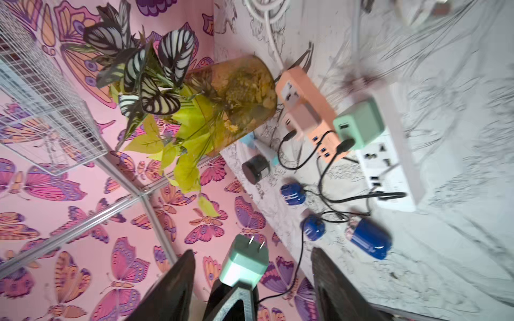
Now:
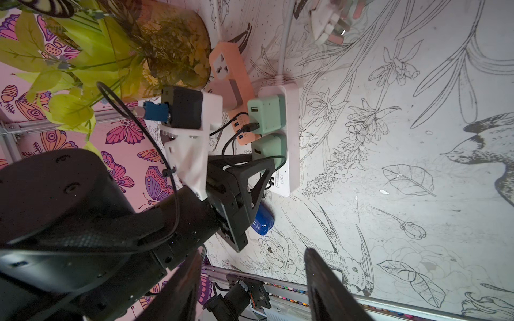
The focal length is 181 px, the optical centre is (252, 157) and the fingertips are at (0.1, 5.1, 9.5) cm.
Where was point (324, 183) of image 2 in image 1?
[466, 187]
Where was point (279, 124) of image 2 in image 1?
[377, 131]
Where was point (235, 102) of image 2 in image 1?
[314, 121]
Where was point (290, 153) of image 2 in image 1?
[400, 160]
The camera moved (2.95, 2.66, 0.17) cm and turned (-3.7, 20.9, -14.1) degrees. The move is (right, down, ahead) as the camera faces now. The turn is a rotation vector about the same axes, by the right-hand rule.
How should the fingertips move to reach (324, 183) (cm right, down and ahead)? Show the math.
Match in image 1: (466, 187)
Lens distortion: small
Without the rotation = (466, 187) rotated by (3.7, -20.9, 14.1) degrees = (343, 200)
Shift in x = 343 − 324 = 19 px
Pixels from centre = 343 − 252 = 91 px
Depth = (focal length × move right − pixels from centre × move ahead) ÷ shift = (181 × 2.95 − 91 × 0.17) ÷ 19 = (533.95 − 15.47) ÷ 19 = 518.48 ÷ 19 = 27.3 cm
Right of the camera ≈ 10.8 cm
Down from the camera ≈ 3.6 cm
From the fingertips = (right, down, depth) − fingertips = (10.8, 3.6, 27.3) − (0.1, 5.1, 9.5) = (10.7, -1.5, 17.8) cm
Is that point where the fingertips would close? no
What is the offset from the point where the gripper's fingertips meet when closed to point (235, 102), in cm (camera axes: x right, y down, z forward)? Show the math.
Match in image 1: (314, 121)
Lens distortion: small
Without the rotation = (314, 121) rotated by (3.7, -20.9, 14.1) degrees = (254, 119)
Shift in x = 254 − 235 = 19 px
Pixels from centre = 254 − 252 = 2 px
Depth = (focal length × move right − pixels from centre × move ahead) ÷ shift = (181 × 2.95 − 2 × 0.17) ÷ 19 = (533.95 − 0.34) ÷ 19 = 533.61 ÷ 19 = 28.1 cm
Right of the camera ≈ -2.5 cm
Down from the camera ≈ -7.9 cm
From the fingertips = (right, down, depth) − fingertips = (-2.5, -7.9, 28.1) − (0.1, 5.1, 9.5) = (-2.6, -13.0, 18.6) cm
Is that point where the fingertips would close? no
